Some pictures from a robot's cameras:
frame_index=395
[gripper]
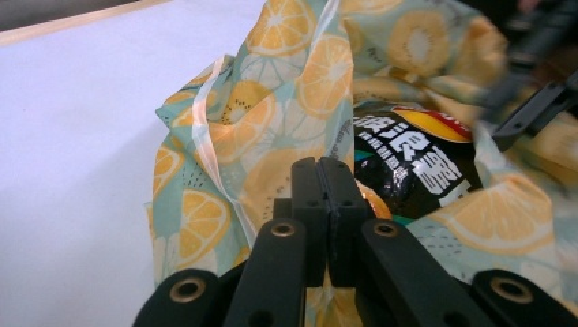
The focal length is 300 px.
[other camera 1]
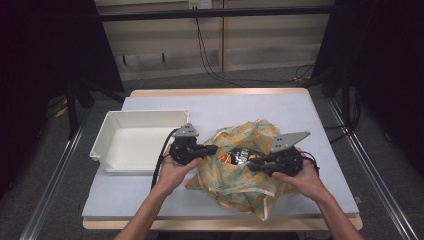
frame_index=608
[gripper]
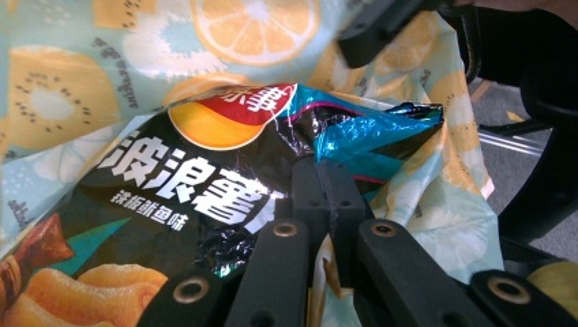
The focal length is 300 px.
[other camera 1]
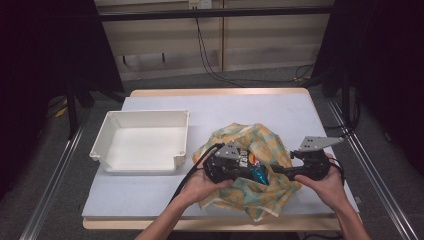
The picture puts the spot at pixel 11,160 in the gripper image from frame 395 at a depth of 0.21 m.
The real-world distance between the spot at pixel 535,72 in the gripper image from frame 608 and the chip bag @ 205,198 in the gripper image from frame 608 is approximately 0.36 m.
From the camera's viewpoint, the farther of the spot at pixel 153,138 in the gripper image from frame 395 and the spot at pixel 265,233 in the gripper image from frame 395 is the spot at pixel 153,138 in the gripper image from frame 395.
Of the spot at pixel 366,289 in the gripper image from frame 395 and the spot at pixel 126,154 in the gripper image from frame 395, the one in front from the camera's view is the spot at pixel 366,289 in the gripper image from frame 395.
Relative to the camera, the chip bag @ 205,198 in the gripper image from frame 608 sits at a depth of 0.10 m.
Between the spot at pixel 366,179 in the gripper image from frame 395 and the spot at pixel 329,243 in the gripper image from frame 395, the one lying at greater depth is the spot at pixel 366,179 in the gripper image from frame 395.
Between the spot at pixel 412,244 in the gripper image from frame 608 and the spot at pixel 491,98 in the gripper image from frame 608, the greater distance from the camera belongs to the spot at pixel 491,98 in the gripper image from frame 608.
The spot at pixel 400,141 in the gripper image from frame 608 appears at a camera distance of 0.12 m.
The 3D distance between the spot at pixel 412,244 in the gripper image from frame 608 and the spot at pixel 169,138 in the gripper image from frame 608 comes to 0.09 m.
